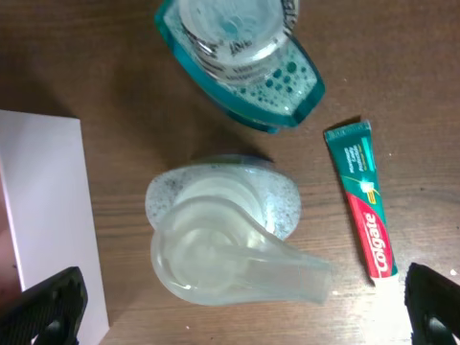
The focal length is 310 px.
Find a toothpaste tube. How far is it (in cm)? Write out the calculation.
Position in the image: (348, 139)
Edges: (345, 125), (388, 279)
Span in pixels = sqrt((388 - 345)^2 + (279 - 125)^2) = 160 px
Physical span: about 12.6 cm
Depth = focal length * physical span / span in pixels = 310 * 12.6 / 160 = 24.4 cm
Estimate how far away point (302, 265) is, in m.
0.093
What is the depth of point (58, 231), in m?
0.216
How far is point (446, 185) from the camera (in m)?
0.254
